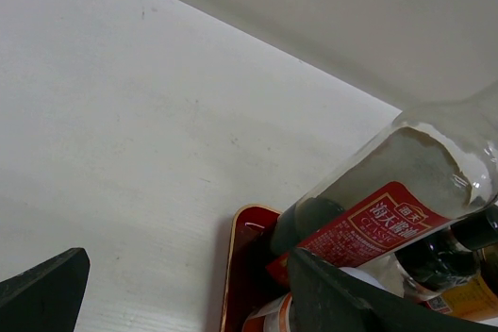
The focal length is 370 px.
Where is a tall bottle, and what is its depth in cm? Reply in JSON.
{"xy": [432, 170], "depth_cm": 17.6}
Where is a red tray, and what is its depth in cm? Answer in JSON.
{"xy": [249, 288], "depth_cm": 29.1}
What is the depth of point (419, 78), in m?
0.557
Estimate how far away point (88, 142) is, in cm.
31.0
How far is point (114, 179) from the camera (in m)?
0.304
